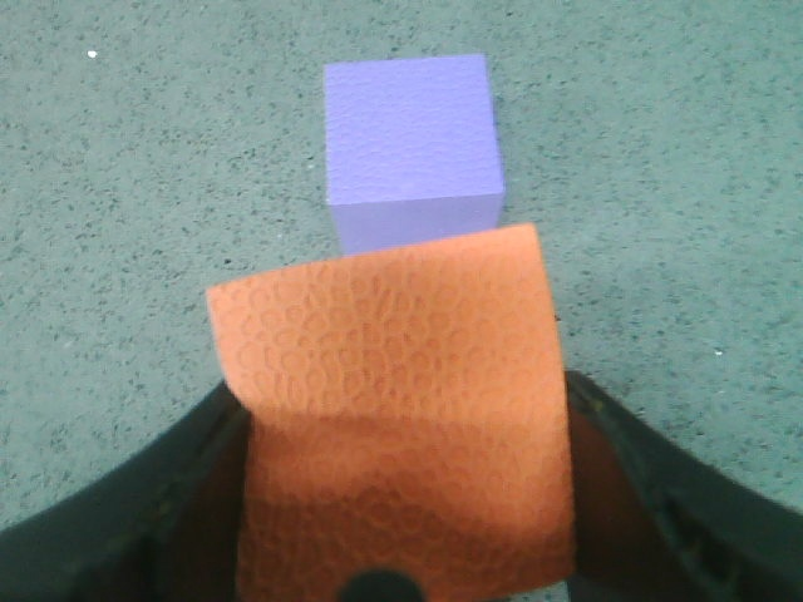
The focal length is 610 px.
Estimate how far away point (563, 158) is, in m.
0.282
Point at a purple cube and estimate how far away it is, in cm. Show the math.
Location: (414, 163)
Endpoints: (327, 161), (495, 136)
Apparent span = sqrt((495 - 327)**2 + (161 - 136)**2) = 170 px
True span ~ 6.0 cm
Depth = focal length * true span / apparent span = 610 * 6.0 / 170 = 21.5 cm
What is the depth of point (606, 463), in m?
0.089
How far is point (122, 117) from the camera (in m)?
0.298
